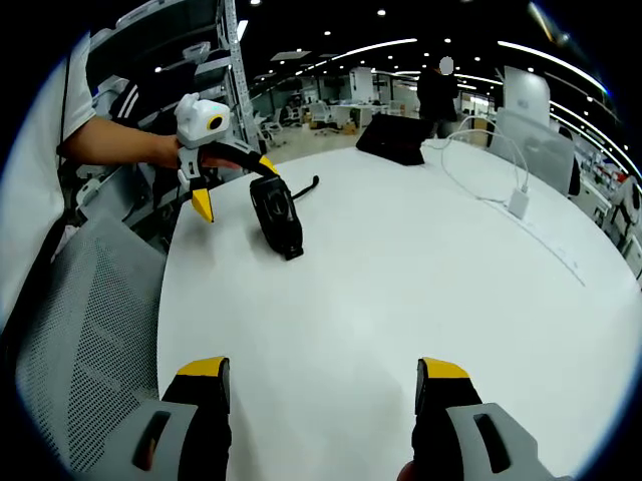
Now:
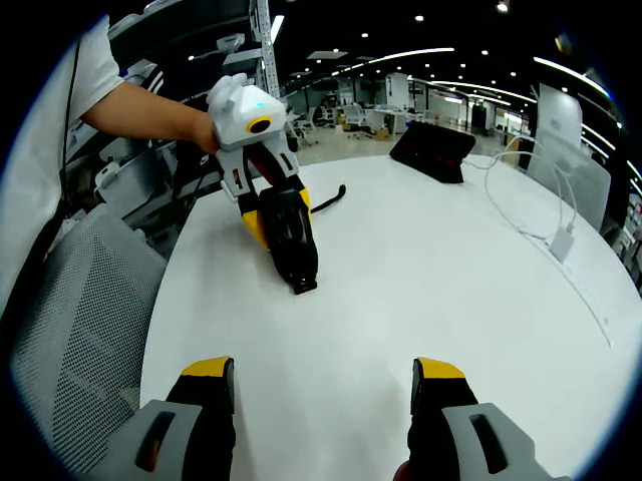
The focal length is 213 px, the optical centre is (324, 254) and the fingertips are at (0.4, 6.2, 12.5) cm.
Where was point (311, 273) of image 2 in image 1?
[298, 243]
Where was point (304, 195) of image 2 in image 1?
[285, 182]
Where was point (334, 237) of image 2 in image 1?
[312, 225]
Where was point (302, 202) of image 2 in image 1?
[285, 187]
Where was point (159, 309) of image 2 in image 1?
[164, 303]
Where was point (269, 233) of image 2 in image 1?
[260, 213]
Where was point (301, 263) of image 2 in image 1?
[288, 237]
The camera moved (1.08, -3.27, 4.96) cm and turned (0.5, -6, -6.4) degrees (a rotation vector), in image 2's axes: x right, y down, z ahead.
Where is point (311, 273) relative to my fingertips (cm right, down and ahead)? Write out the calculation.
Same point in image 1: (298, 243)
Lens distortion: small
Corrected for the turn = (298, 243) rotated by (-0.5, 6, 6.4) degrees = (322, 243)
Shift in y = 243 − 273 = -30 px
Pixels from centre = 243 − 254 = -11 px
Depth = (focal length × move down − pixels from centre × move ahead) ÷ shift = (213 × (-3.27) − (-11) × 4.96) ÷ (-30) = (-696.51 − (-54.56)) ÷ (-30) = -641.95 ÷ (-30) = 21.4 cm
Right of the camera = (x − centre x) × depth ÷ focal length = (311 − 324) × 21.4 ÷ 213 = -1.3 cm
Down from the camera = (y − centre y) × depth ÷ focal length = (273 − 254) × 21.4 ÷ 213 = 1.9 cm
From the fingertips = (right, down, depth) − fingertips = (-1.3, 1.9, 21.4) − (0.4, 6.2, 12.5) = (-1.7, -4.3, 8.9) cm
Would closing now pinch that exact spot? no
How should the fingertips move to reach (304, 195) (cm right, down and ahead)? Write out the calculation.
Same point in image 1: (285, 182)
Lens distortion: too large to triangulate
Depth ≈ 25.9 cm
Right of the camera ≈ -2.5 cm
Down from the camera ≈ -7.4 cm
From the fingertips = (right, down, depth) − fingertips = (-2.5, -7.4, 25.9) − (0.4, 6.2, 12.5) = (-2.9, -13.6, 13.4) cm
Would closing now pinch that exact spot? no
